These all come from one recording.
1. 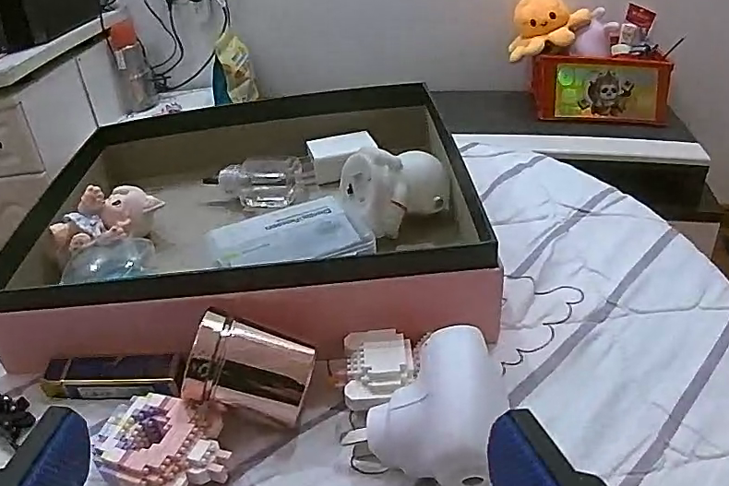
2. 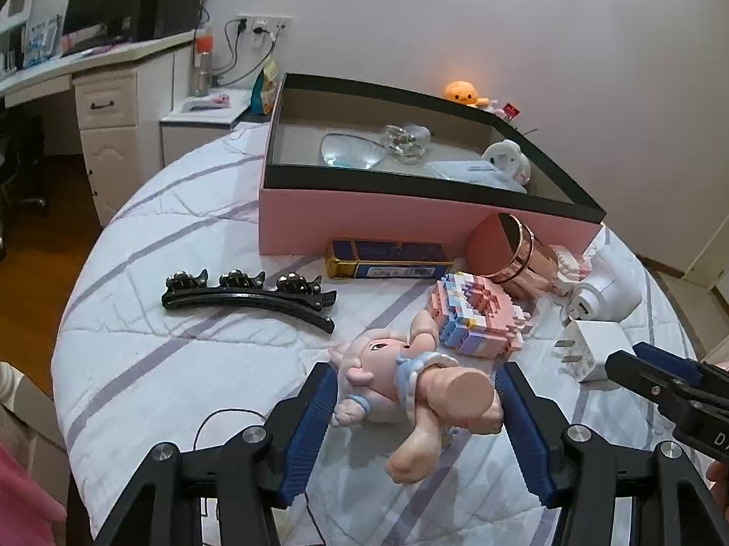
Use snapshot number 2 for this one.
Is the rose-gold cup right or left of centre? Right
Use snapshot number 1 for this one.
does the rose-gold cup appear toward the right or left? Left
